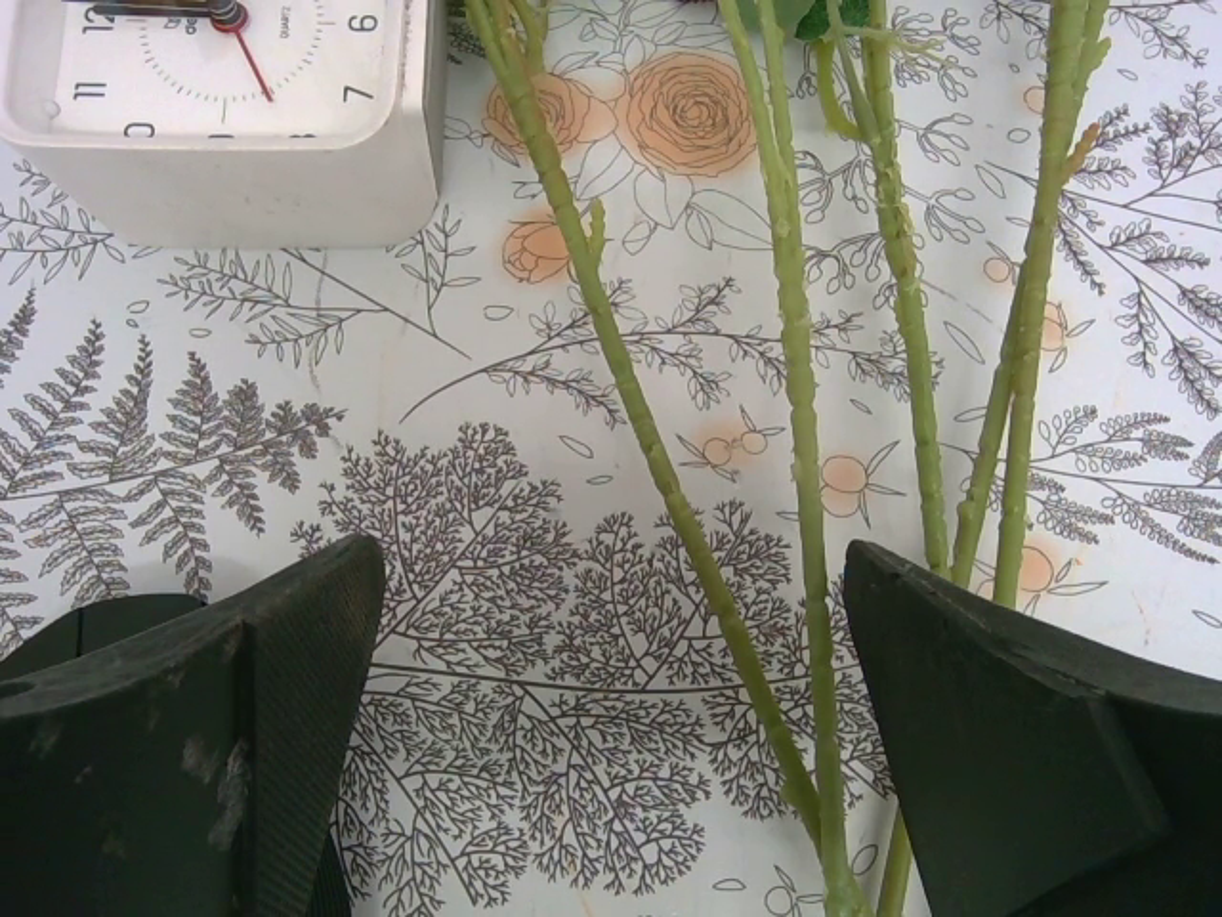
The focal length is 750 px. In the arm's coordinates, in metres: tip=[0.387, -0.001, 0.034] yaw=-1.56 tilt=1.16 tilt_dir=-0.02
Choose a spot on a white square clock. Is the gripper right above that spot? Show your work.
White square clock: at (210, 115)
Where the gripper would land: (605, 570)
Error right in the image ≈ -0.085 m
Error up in the image ≈ 0.090 m
Image right, in the arm's axes = (cos(yaw), sin(yaw)) = (cos(-1.56), sin(-1.56)) = (0.011, -1.000)
Image up, in the arm's axes = (-sin(yaw), cos(yaw)) = (1.000, 0.011)
Move = error right × image right + error up × image up = -0.085 × (0.011, -1.000) + 0.090 × (1.000, 0.011) = (0.089, 0.086) m
Target = tip + move = (0.387, -0.001) + (0.089, 0.086) = (0.476, 0.085) m
Length of the move = √(0.089² + 0.086²) = 0.124 m
Lined up (within 0.02 m)? 0.124 ≥ 0.02, so no
